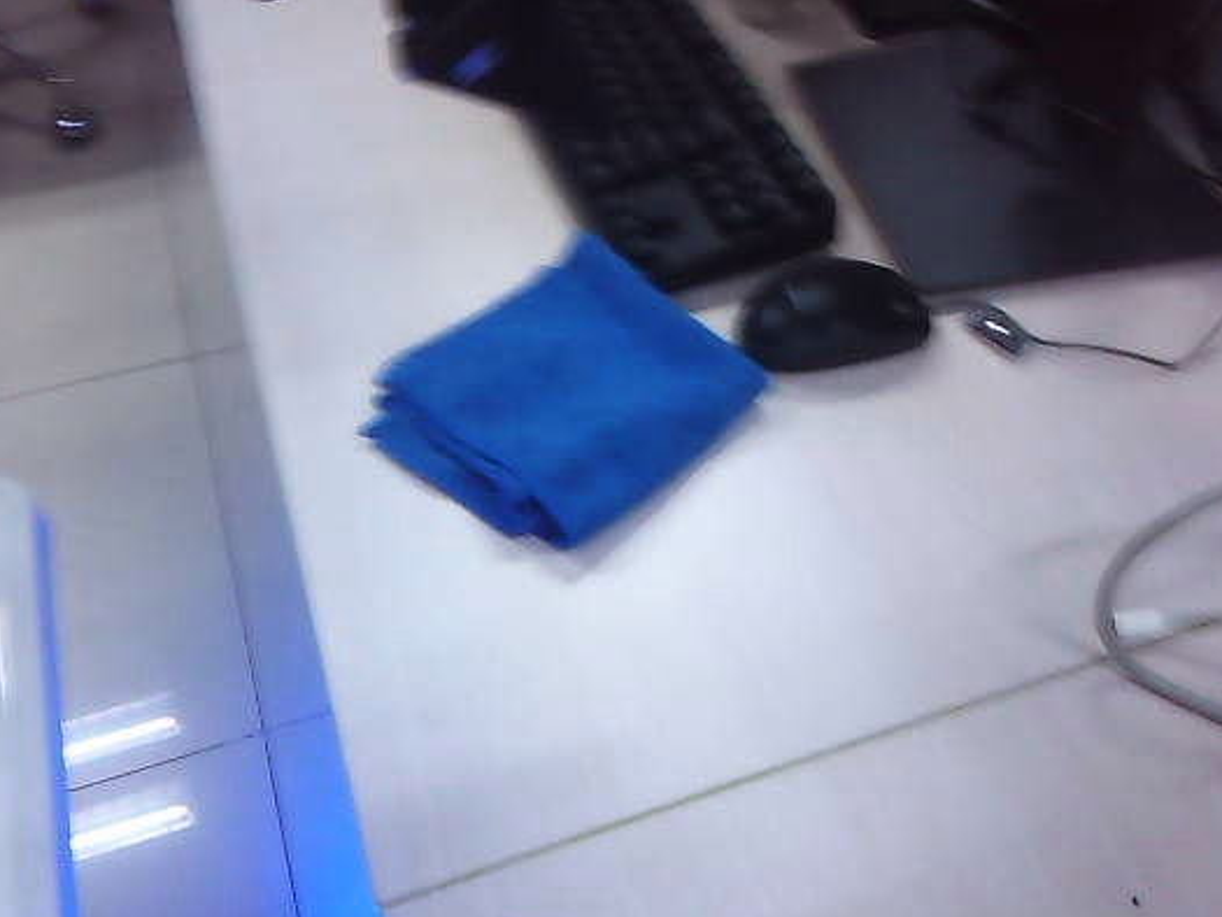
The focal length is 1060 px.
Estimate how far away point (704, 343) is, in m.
0.566
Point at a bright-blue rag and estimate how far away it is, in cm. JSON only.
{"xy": [559, 406], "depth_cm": 55.0}
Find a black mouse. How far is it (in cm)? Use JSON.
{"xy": [825, 313], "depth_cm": 56.9}
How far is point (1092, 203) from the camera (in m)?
0.662
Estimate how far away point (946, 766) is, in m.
0.466
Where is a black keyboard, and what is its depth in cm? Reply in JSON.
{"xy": [678, 166], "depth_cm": 62.8}
